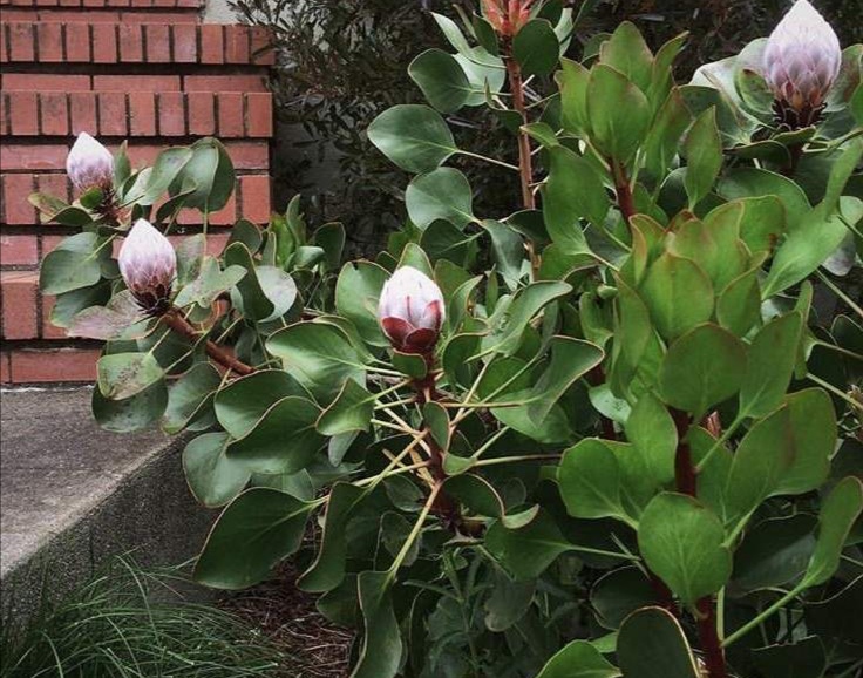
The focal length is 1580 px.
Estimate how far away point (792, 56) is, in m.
1.760
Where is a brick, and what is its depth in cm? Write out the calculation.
Location: (54, 365)
Opposite edges: (11, 367), (95, 363)
Size in the image = √((95 - 11)² + (367 - 363)²) = 84 px
Physical size ≈ 18.4 cm
Distance from the camera = focal length · physical size / size in the image = 1580 · 18.4 / 84 = 346.1 cm
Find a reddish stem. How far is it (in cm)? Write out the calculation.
Location: (208, 346)
Opposite edges: (164, 314), (250, 373)
Size in the image = √((250 - 164)² + (373 - 314)²) = 104 px
Physical size ≈ 13.6 cm
Distance from the camera = focal length · physical size / size in the image = 1580 · 13.6 / 104 = 206.6 cm
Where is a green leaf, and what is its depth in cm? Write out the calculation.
Location: (251, 538)
Opposite edges: (199, 582), (298, 500)
Size in the image = √((298 - 199)² + (582 - 500)²) = 129 px
Physical size ≈ 13.6 cm
Distance from the camera = focal length · physical size / size in the image = 1580 · 13.6 / 129 = 166.6 cm
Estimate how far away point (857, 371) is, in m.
1.898
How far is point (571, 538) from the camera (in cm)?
166.9
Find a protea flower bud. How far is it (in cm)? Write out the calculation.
Location: (148, 268)
Opposite edges: (140, 219), (156, 314)
Size in the image = √((156 - 140)² + (314 - 219)²) = 96 px
Physical size ≈ 11.7 cm
Distance from the camera = focal length · physical size / size in the image = 1580 · 11.7 / 96 = 192.6 cm
